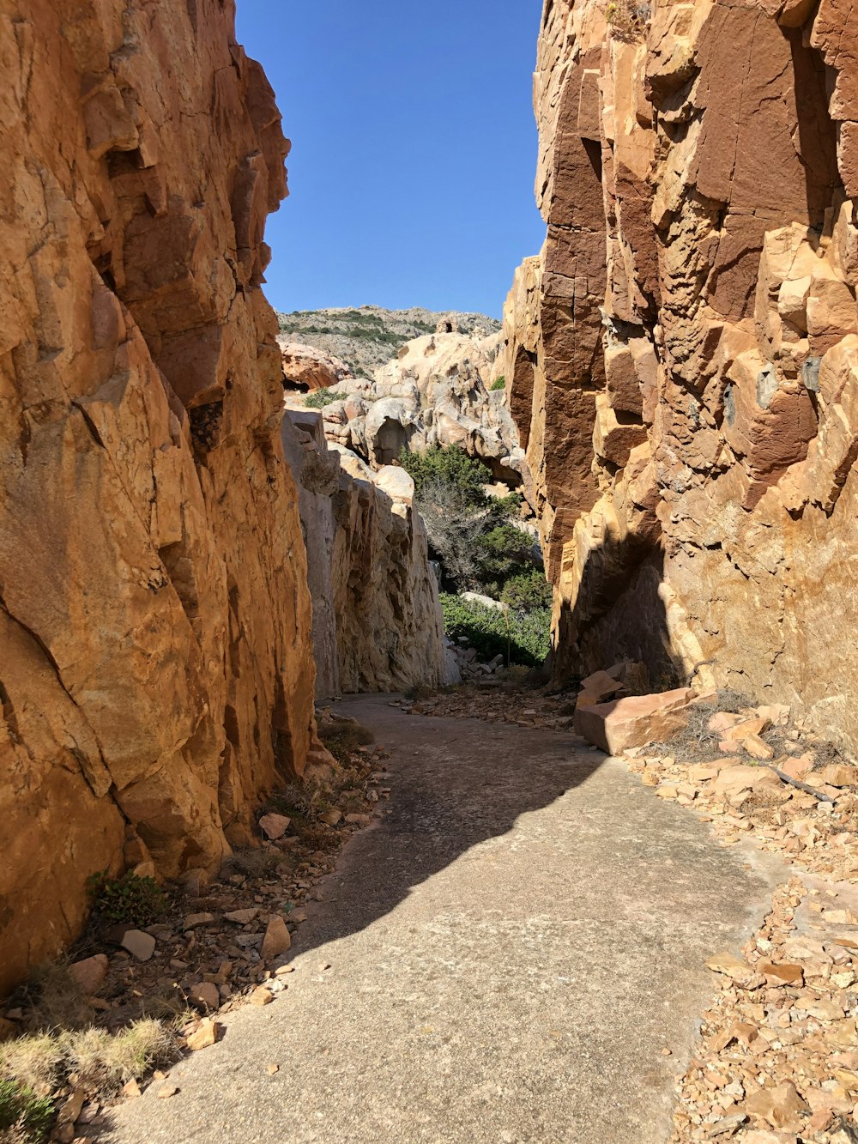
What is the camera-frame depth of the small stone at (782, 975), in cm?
502.7
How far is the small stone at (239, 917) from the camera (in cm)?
643.4
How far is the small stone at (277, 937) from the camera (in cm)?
615.2
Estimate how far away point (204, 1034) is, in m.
4.88
